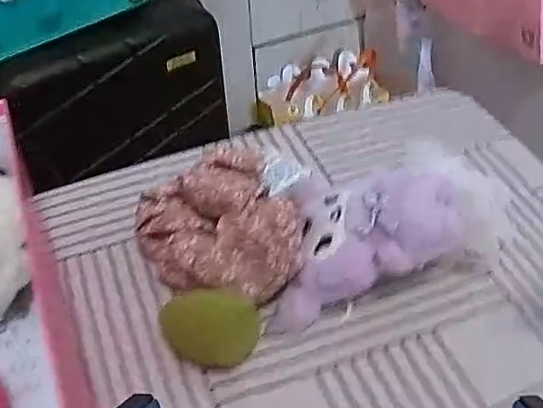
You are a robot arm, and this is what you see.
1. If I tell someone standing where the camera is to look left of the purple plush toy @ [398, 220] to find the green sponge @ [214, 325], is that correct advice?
Yes
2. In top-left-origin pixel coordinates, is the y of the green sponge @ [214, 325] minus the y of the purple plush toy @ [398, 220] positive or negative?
Positive
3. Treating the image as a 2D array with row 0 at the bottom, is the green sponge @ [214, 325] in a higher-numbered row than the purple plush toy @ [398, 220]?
No
